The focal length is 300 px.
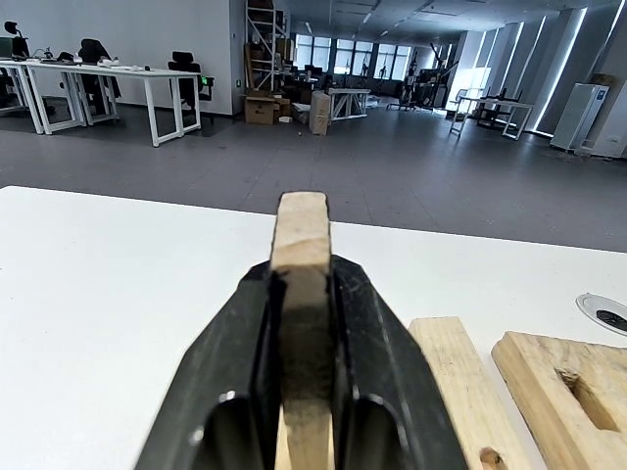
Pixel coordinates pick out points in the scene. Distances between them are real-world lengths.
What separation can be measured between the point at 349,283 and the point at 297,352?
21mm

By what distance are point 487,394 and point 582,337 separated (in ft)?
0.41

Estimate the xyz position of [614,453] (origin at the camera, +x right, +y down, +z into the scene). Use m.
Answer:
(0.125, 0.084, 0.119)

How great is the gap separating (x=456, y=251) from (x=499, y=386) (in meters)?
0.15

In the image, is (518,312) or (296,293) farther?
(518,312)

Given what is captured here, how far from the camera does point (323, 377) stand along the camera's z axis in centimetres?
7.2

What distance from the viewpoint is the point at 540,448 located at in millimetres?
143

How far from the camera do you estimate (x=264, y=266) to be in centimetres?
8.3

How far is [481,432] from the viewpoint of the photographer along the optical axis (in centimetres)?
12.7

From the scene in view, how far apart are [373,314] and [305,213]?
33 millimetres

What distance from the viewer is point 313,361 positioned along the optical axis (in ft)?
0.23

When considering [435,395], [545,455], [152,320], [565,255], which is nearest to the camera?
[435,395]

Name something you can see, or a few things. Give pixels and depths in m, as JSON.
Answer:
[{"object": "crossbar", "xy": [302, 220], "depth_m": 0.079}]

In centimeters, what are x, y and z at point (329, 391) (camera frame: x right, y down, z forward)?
(0.4, 3.5, 7.3)

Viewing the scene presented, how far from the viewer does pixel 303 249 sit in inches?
2.71

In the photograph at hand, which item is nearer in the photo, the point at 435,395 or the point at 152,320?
the point at 435,395

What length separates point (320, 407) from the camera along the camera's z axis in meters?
0.08

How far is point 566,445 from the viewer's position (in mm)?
133
